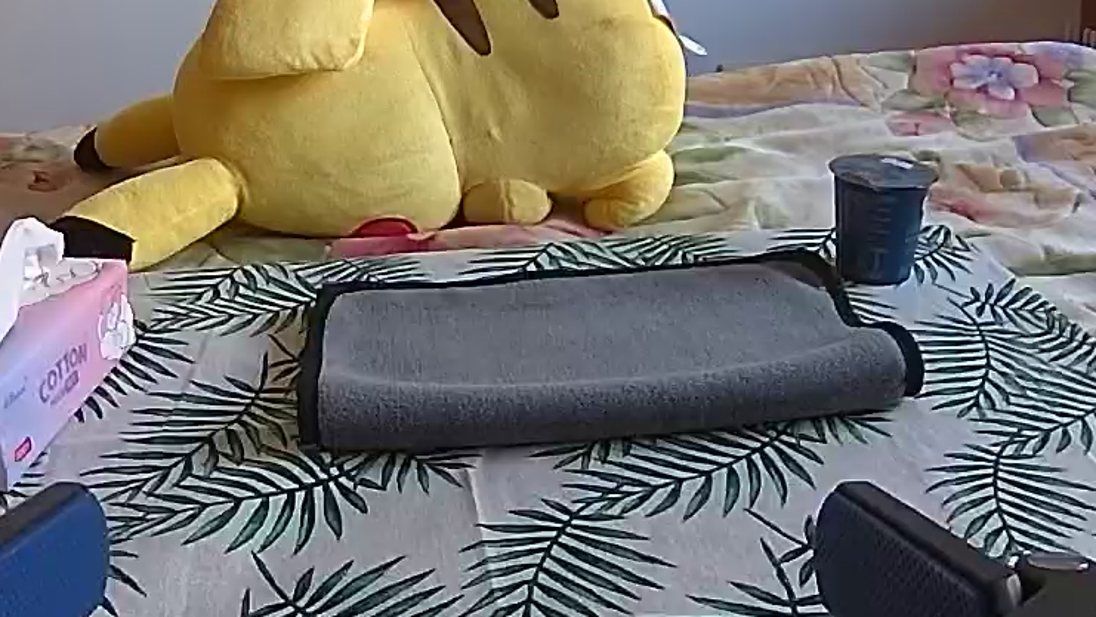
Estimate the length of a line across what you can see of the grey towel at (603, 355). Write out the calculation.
True size ≈ 28.2 cm
Opposite edges: (296, 384), (903, 327)
Size in pixels = √((903 - 296)² + (384 - 327)²) = 610 px
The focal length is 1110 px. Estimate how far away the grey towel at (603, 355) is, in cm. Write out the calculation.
Depth = focal length · true size / size in pixels = 1110 · 28.2 / 610 = 51.3 cm
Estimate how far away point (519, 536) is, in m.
0.411
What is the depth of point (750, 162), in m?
0.897
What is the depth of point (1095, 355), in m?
0.518
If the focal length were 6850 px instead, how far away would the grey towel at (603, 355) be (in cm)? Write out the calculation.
Depth = focal length · true size / size in pixels = 6850 · 28.2 / 610 = 316.7 cm
